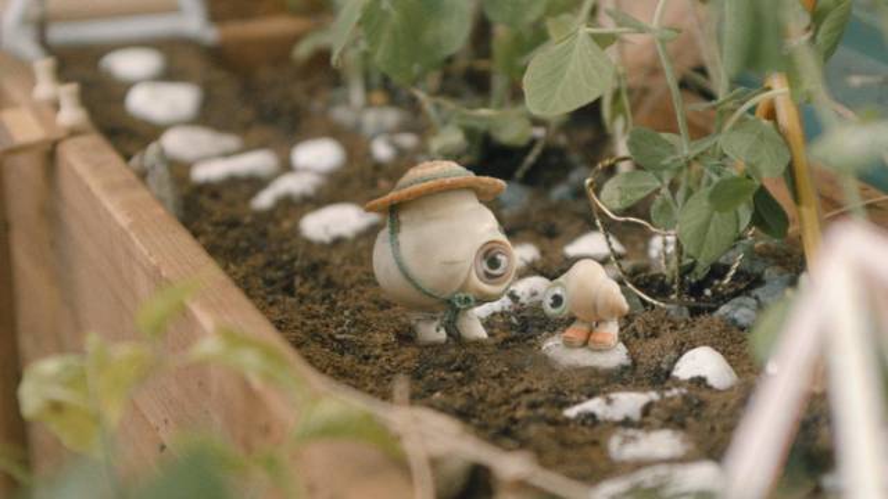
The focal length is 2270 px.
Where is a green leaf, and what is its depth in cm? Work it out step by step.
Position in the image: (246, 356)
Opposite edges: (199, 341), (296, 374)
Span in pixels = sqrt((296 - 199)^2 + (374 - 341)^2) = 102 px
Physical span: about 2.4 cm
Distance = focal length * physical span / span in pixels = 2270 * 2.4 / 102 = 53.4 cm
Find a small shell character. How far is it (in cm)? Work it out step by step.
Position in the image: (441, 248)
Opposite edges: (433, 161), (451, 336)
Span in pixels = sqrt((451 - 433)^2 + (336 - 161)^2) = 176 px
Physical span: about 5.0 cm
Distance = focal length * physical span / span in pixels = 2270 * 5.0 / 176 = 64.5 cm
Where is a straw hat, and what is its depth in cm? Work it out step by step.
Position in the image: (436, 183)
Opposite edges: (364, 207), (504, 182)
Span in pixels = sqrt((504 - 364)^2 + (207 - 182)^2) = 142 px
Physical span: about 4.0 cm
Distance = focal length * physical span / span in pixels = 2270 * 4.0 / 142 = 63.9 cm
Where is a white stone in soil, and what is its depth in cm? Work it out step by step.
Position in the image: (619, 405)
Opposite edges: (564, 413), (683, 392)
Span in pixels = sqrt((683 - 564)^2 + (413 - 392)^2) = 121 px
Physical span: about 3.3 cm
Distance = focal length * physical span / span in pixels = 2270 * 3.3 / 121 = 61.9 cm
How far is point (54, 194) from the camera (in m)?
0.837
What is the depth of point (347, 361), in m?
0.674
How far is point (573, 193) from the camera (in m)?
0.845
